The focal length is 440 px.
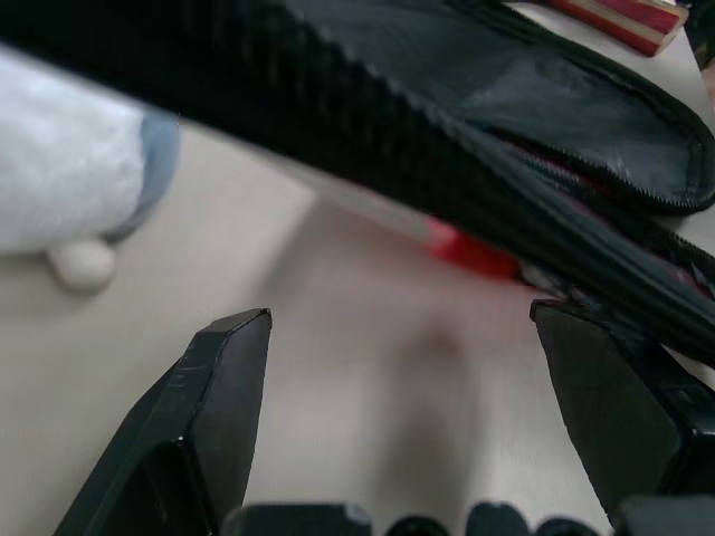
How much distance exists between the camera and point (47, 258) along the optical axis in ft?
0.412

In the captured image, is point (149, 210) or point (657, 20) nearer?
point (149, 210)

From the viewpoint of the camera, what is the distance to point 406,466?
108mm

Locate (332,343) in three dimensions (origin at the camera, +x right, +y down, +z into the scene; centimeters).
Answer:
(-0.7, 2.0, 12.3)

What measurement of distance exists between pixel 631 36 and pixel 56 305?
0.356 m

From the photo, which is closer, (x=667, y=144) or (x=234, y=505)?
(x=234, y=505)

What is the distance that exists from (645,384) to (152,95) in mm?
81

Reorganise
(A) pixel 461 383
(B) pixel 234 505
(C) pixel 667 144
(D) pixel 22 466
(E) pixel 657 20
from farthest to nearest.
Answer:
(E) pixel 657 20 → (C) pixel 667 144 → (A) pixel 461 383 → (D) pixel 22 466 → (B) pixel 234 505

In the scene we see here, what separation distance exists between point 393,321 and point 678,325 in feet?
0.249

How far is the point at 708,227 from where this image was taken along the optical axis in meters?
0.172

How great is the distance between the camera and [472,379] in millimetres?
123

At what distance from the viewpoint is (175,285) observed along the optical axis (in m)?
0.128

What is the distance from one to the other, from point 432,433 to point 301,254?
0.215 ft

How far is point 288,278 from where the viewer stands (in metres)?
0.133

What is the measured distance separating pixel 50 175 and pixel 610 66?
0.800ft

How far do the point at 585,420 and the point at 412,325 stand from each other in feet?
0.184

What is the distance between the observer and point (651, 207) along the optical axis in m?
0.159

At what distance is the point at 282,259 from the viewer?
137 mm

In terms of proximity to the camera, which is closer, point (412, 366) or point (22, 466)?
point (22, 466)

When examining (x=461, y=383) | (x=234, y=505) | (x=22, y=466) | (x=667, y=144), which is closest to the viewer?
(x=234, y=505)

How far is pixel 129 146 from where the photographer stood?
109mm

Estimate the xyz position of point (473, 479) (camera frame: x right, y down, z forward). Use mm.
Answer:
(29, 52, 109)

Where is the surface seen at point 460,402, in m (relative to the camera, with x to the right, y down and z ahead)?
(0.028, 0.036, 0.119)
